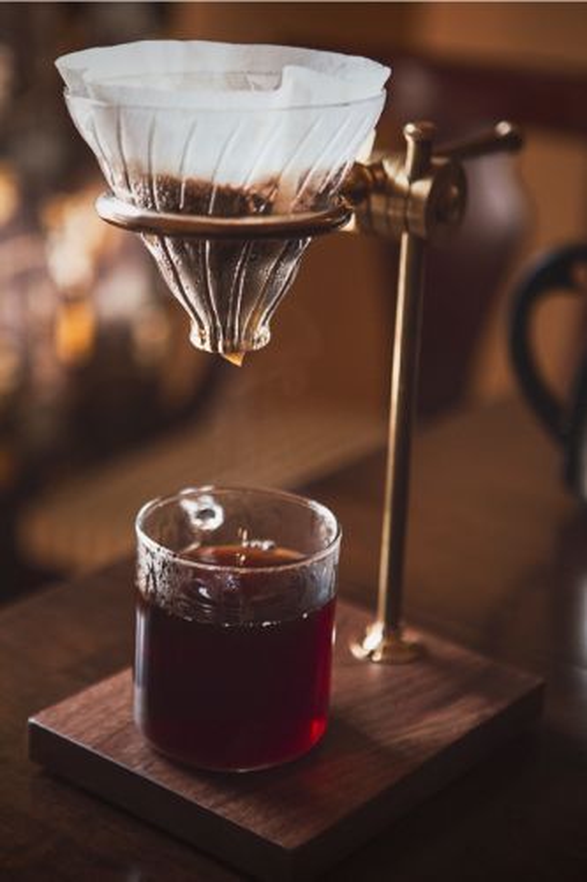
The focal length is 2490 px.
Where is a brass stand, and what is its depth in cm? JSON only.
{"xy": [409, 223], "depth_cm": 94.2}
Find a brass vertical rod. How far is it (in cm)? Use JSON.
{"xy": [399, 431], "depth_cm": 97.3}
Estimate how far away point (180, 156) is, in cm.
82.2
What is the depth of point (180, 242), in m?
0.849
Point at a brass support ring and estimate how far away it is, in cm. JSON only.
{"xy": [221, 223], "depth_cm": 83.0}
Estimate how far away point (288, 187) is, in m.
0.842
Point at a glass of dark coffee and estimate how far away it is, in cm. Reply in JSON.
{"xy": [233, 625], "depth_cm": 87.9}
